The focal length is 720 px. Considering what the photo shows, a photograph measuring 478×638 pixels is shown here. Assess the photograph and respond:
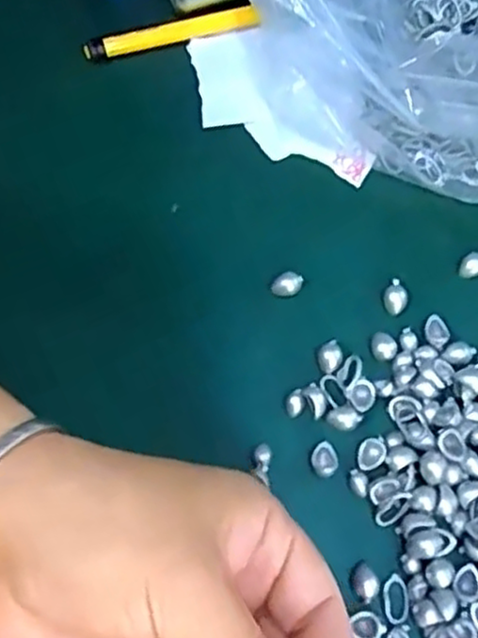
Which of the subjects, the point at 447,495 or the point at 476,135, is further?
the point at 476,135

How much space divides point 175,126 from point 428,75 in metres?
0.116

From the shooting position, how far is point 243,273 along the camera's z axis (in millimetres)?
308

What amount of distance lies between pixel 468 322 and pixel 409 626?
0.394ft

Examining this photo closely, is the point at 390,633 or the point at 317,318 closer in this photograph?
the point at 390,633

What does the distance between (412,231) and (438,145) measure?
43mm

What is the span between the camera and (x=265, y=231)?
1.032ft

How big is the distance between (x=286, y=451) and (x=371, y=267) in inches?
3.38

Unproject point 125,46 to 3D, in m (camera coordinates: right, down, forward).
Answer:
(-0.053, -0.128, 0.336)

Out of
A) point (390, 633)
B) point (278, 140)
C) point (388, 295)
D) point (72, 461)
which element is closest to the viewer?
point (72, 461)

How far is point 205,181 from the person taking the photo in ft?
1.048

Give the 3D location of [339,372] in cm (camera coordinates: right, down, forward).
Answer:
(4.0, 2.1, 28.7)

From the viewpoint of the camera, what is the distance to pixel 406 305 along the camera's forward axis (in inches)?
11.69

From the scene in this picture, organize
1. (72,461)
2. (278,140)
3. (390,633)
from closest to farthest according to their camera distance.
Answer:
(72,461) < (390,633) < (278,140)

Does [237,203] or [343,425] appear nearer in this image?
[343,425]

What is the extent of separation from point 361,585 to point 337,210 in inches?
6.09

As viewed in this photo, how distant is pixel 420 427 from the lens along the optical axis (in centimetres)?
27.4

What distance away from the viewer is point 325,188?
0.320 meters

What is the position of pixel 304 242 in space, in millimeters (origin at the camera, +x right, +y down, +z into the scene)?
(29, -34, 312)

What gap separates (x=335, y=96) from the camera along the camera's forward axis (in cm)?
32.3

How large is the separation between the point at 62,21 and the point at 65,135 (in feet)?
0.202

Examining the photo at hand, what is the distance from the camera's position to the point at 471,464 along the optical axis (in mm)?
269

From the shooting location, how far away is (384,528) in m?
0.268
